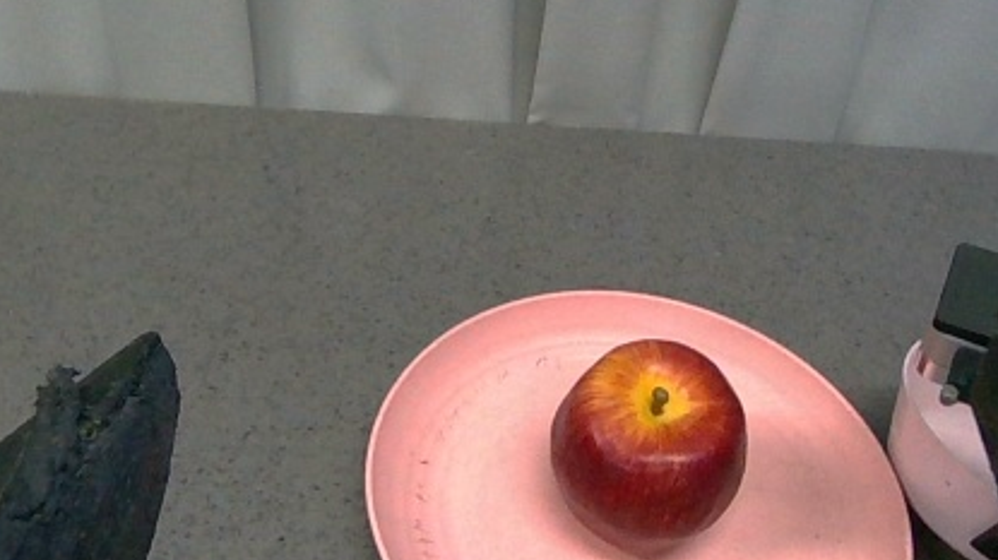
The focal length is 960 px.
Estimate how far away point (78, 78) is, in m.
0.709
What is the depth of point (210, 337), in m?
0.505
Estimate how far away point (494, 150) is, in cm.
67.6
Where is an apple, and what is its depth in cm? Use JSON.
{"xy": [648, 445], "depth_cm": 36.5}
